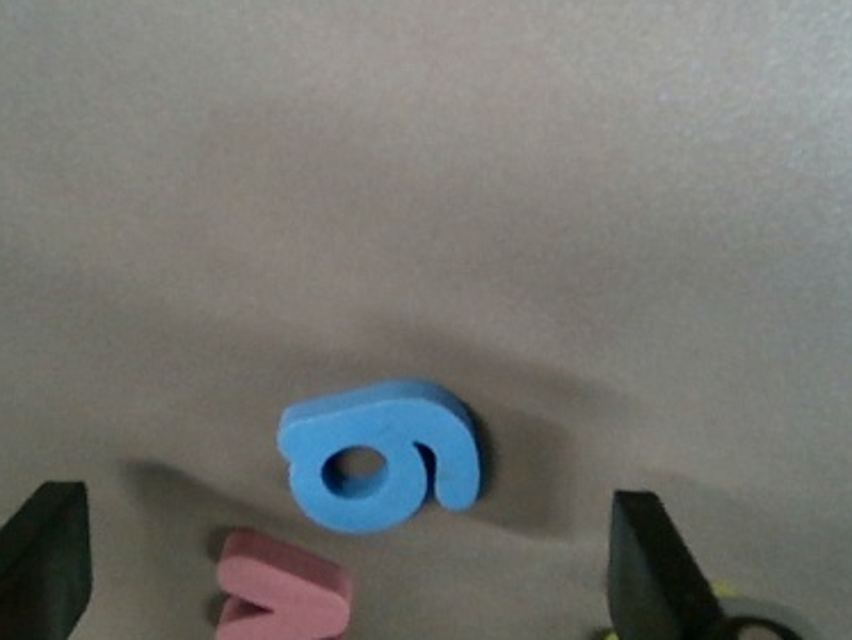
Q1. Confirm or deny: the blue foam letter is wider than 3 inches. Yes or no?
A1. no

